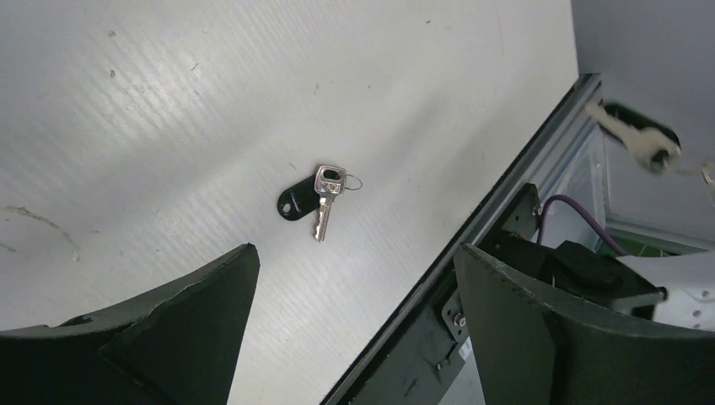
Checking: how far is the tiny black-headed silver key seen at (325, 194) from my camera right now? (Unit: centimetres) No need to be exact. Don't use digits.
twenty-five centimetres

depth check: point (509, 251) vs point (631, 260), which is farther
point (509, 251)

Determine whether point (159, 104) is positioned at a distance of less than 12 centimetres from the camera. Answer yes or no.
no

